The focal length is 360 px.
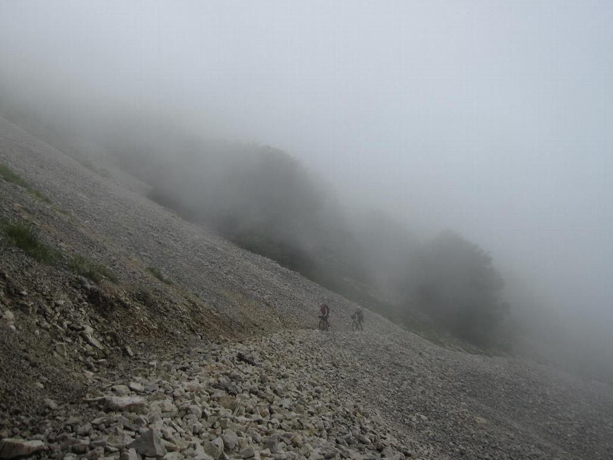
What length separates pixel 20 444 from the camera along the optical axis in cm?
549

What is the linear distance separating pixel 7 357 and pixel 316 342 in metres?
13.7

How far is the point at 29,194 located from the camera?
17609mm

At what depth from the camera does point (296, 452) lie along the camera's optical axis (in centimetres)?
782

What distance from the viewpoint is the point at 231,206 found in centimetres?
5457

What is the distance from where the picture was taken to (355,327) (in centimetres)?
2814

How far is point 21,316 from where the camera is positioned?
8.05 m

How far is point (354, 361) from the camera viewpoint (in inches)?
701

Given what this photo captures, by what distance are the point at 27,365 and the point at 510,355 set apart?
59.4 m

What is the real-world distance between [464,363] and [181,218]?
31763mm

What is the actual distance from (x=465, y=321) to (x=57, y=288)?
57475 millimetres

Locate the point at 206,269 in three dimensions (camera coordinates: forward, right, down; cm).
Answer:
(2363, -655, 263)

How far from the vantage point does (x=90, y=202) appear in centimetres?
2564

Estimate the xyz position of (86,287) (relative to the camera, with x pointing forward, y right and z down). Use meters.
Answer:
(10.58, -6.45, 1.69)

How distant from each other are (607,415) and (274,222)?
4292 cm

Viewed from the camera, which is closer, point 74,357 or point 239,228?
point 74,357

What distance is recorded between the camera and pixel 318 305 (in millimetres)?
31125

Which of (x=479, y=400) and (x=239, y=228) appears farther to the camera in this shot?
(x=239, y=228)

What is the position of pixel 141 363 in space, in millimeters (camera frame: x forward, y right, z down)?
(9344, -4277, 3474)

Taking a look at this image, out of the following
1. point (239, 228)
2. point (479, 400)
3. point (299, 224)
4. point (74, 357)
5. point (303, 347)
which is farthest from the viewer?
point (299, 224)

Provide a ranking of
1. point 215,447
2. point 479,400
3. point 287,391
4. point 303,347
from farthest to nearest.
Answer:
point 479,400
point 303,347
point 287,391
point 215,447

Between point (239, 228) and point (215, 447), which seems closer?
point (215, 447)

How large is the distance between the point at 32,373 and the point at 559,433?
2679 cm
